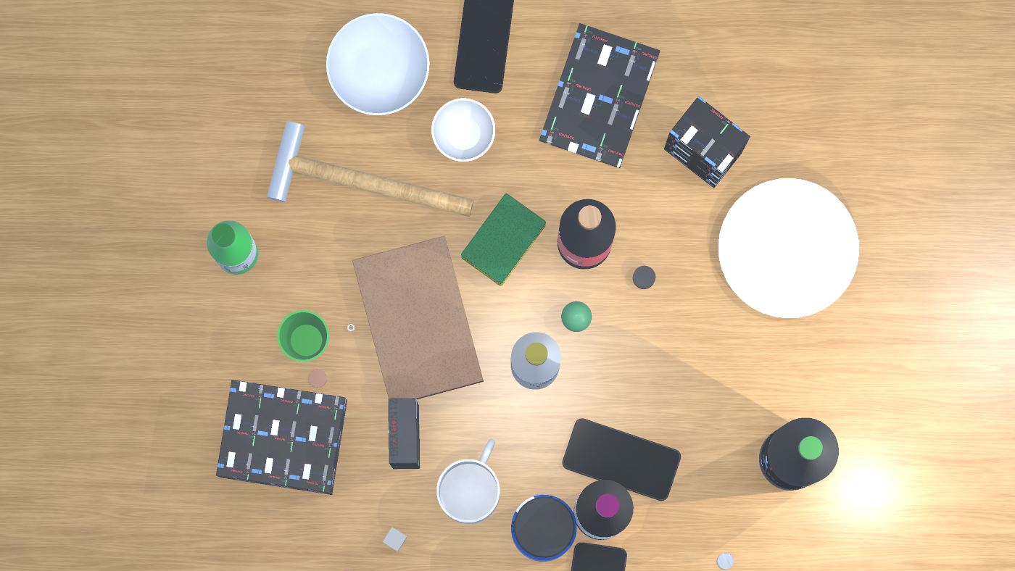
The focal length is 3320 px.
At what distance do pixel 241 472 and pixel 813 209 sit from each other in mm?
877

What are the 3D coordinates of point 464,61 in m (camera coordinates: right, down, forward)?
(-0.061, -0.314, 4.663)

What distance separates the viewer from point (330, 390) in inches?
182.12

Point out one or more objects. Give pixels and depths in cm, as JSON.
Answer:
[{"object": "book", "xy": [599, 96], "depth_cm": 465.3}]

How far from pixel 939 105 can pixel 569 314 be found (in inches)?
23.71

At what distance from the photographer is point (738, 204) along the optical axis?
4.633 m

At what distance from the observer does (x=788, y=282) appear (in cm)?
463.7

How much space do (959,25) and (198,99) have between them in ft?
3.531

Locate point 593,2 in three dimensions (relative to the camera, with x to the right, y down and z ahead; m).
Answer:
(0.121, -0.399, 4.680)

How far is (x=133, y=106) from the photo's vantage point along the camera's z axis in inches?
183.66

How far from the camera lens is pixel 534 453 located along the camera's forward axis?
4.617m

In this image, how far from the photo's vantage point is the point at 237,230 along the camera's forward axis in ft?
14.695

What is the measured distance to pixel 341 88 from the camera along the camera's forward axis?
464.9cm

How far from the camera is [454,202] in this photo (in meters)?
4.626

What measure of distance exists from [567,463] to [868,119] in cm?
64.2
